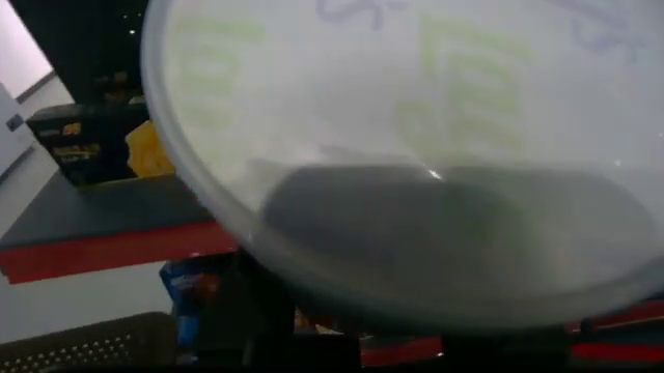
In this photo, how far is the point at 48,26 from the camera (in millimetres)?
496

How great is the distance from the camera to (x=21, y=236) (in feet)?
1.285

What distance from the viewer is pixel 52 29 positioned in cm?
49.9

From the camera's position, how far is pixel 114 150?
44.0cm

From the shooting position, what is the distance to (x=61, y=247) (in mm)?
391

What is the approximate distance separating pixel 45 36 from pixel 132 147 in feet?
0.817

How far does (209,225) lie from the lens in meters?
0.399

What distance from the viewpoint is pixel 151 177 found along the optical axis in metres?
0.463

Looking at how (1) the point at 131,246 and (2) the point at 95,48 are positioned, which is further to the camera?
(2) the point at 95,48

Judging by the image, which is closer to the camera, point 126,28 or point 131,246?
point 131,246

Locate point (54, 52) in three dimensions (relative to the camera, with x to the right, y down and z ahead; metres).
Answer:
(-0.420, -0.214, 0.514)

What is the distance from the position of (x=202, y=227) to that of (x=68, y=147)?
0.212m

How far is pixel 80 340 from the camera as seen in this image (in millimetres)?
362

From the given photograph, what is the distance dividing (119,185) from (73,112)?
104 millimetres

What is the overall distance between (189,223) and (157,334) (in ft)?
0.402

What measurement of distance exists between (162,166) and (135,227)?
0.095 meters

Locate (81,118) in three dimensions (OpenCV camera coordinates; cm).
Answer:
(-30.3, -9.0, 41.1)

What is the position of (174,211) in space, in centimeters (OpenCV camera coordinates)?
(-18.8, 2.3, 40.9)

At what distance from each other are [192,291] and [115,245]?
1.156ft

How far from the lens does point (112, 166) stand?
1.487 feet
